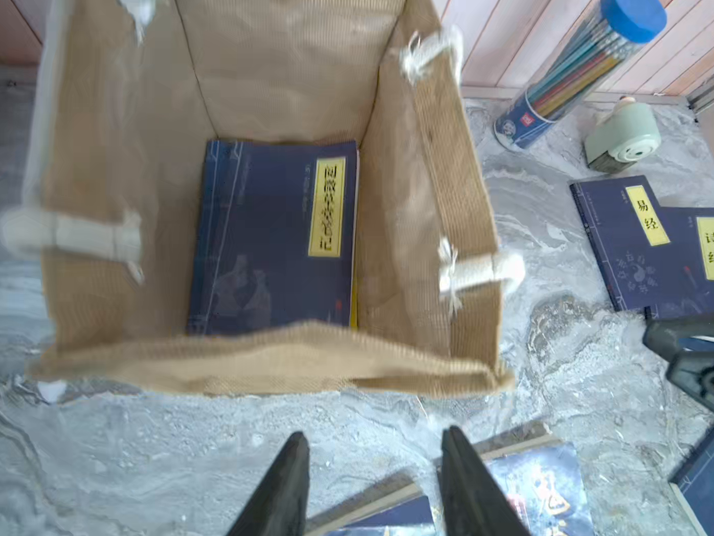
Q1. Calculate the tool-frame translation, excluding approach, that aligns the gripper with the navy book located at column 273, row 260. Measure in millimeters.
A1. 95 mm to the left / 68 mm down.

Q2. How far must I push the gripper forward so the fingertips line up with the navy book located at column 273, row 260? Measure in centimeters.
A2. Roughly 22.0 cm.

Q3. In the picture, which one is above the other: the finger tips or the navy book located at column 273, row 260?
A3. The navy book located at column 273, row 260.

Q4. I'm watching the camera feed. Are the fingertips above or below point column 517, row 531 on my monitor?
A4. Above.

